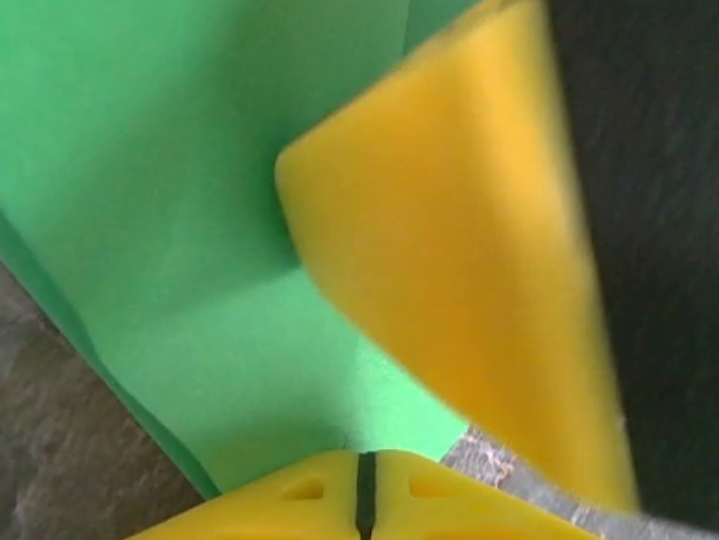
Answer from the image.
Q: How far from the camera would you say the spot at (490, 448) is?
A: Somewhere near 112 mm.
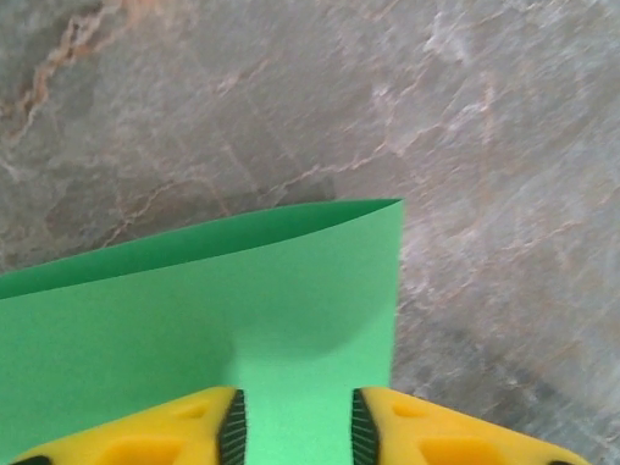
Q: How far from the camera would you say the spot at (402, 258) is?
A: Somewhere near 126 mm.
